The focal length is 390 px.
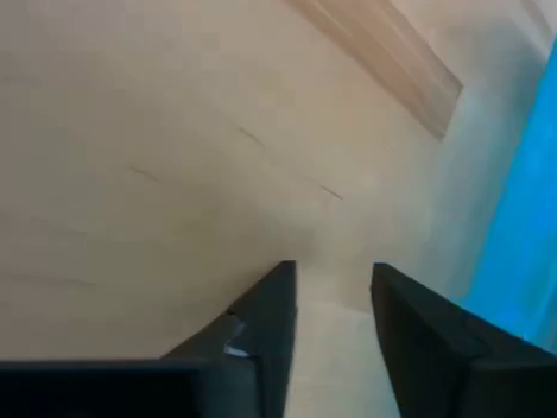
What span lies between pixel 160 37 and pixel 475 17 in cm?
12.2

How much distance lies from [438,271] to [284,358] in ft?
0.337

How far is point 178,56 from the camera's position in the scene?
8.8 cm

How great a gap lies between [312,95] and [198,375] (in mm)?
90

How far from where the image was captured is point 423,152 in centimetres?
14.1

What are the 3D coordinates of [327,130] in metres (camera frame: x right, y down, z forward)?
(0.015, -0.024, 0.115)

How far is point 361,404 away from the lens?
0.148m

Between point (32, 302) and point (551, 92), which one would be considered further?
point (551, 92)

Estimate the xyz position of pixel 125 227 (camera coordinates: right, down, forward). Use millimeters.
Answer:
(-34, 4, 89)

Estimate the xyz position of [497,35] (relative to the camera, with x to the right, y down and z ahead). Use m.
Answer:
(0.090, -0.071, 0.152)

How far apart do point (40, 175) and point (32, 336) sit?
3.4cm

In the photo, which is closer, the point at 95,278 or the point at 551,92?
the point at 95,278

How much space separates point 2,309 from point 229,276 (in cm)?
5.0

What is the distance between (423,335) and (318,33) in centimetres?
8.3

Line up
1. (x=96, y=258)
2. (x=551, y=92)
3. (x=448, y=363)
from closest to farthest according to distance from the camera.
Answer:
(x=448, y=363)
(x=96, y=258)
(x=551, y=92)

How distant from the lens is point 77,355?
89 mm

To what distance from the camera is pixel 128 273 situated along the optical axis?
91 millimetres

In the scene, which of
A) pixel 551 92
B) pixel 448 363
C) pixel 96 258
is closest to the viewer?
pixel 448 363

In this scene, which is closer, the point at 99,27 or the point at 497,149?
the point at 99,27

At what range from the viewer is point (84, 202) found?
8.3 cm

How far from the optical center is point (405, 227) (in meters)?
0.143

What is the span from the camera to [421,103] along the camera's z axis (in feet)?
0.442

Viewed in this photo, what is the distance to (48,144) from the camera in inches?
3.07
